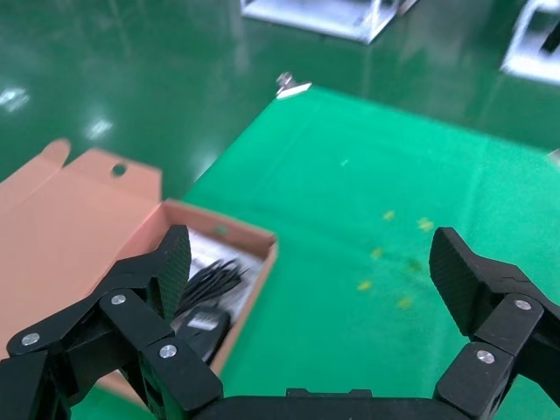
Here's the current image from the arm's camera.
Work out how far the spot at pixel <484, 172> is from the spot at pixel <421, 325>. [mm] 323
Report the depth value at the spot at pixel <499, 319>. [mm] 94
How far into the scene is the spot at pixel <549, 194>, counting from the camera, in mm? 607
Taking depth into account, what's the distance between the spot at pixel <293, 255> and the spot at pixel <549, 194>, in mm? 436
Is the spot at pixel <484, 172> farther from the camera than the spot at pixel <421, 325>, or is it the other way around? spot at pixel <484, 172>
